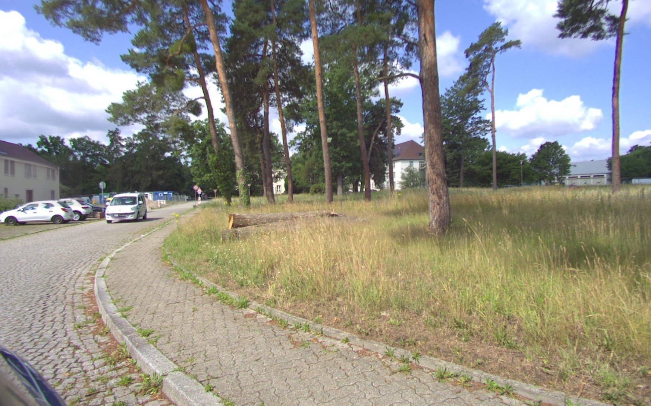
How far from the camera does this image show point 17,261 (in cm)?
929

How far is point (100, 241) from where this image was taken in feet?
45.0

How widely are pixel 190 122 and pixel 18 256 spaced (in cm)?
2148

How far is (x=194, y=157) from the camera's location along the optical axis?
248 ft

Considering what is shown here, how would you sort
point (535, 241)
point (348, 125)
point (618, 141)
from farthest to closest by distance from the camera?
point (348, 125), point (618, 141), point (535, 241)

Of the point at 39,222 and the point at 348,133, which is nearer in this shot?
the point at 39,222

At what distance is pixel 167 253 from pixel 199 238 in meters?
1.43

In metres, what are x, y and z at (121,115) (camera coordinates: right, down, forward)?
(-14.56, -6.13, 25.90)

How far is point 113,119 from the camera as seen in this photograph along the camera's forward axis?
2538cm

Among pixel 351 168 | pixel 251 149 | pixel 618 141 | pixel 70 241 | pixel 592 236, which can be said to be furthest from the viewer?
pixel 351 168

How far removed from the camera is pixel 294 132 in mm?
33796

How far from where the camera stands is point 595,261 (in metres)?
4.66

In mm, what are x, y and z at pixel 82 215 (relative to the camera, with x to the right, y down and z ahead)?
(-17995, 907, 26914)

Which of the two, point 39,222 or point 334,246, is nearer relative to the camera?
point 334,246

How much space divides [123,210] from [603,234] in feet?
78.0

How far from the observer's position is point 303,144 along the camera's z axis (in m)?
75.2

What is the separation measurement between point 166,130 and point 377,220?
25274 millimetres

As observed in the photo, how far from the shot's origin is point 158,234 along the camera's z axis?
15521 millimetres

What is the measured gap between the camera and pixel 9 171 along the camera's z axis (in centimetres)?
7881

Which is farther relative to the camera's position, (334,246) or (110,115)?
(110,115)

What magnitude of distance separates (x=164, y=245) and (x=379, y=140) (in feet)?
209

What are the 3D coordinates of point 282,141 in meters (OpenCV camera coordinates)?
(-3.64, -5.14, 31.04)

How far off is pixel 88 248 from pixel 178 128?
14.3 meters
